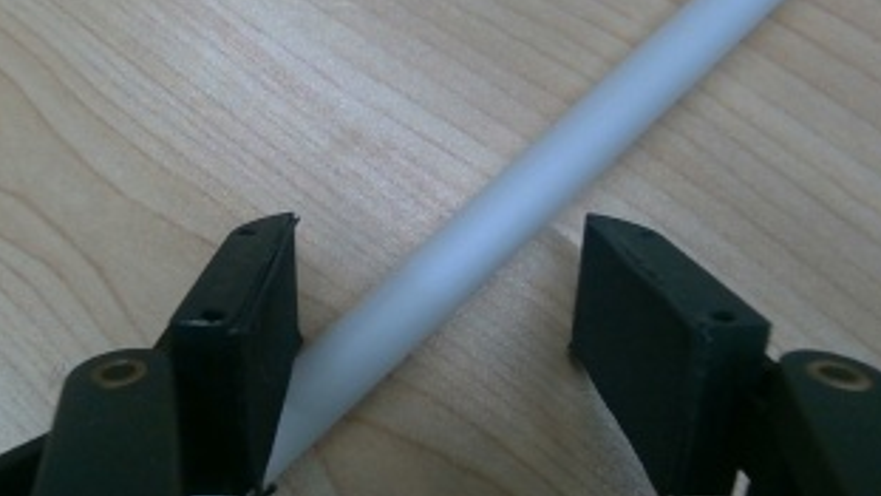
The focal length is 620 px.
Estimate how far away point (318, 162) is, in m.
0.117
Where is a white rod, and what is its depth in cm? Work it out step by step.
Position in the image: (579, 165)
Edge pixels: (517, 162), (559, 207)
Apparent size = √((559 - 517)² + (207 - 162)²) = 62 px
Actual size ≈ 1.1 cm
Distance from the camera = focal length × actual size / apparent size = 620 × 1.1 / 62 = 11.0 cm
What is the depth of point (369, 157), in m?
0.117
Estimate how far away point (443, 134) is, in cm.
11.8
